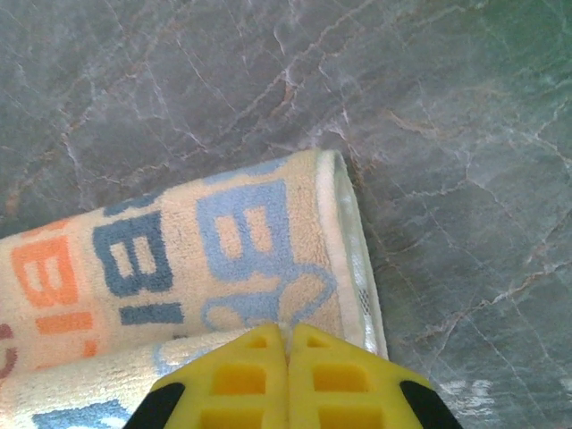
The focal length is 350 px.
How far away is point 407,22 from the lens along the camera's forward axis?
133mm

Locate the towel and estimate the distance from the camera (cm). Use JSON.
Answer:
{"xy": [179, 259], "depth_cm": 14.8}

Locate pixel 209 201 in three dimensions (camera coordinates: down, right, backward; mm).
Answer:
(-4, -32, -141)

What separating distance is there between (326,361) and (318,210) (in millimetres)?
59

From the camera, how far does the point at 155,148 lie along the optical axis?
0.583ft

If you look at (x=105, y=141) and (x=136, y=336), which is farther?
(x=105, y=141)

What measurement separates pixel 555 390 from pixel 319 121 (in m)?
0.130

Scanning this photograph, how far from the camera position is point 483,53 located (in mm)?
124

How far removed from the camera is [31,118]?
0.211 meters

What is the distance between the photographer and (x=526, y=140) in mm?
121

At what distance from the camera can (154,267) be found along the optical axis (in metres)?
0.153

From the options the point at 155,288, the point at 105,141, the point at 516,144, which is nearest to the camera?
the point at 516,144

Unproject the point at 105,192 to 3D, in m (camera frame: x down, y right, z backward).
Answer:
(-0.010, -0.101, -0.191)

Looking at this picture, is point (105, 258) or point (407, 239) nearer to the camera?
point (407, 239)

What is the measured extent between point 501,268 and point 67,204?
0.221 meters

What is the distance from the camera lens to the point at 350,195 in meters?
0.132

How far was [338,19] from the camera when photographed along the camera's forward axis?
142 mm

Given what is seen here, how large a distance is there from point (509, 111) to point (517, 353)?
86 millimetres
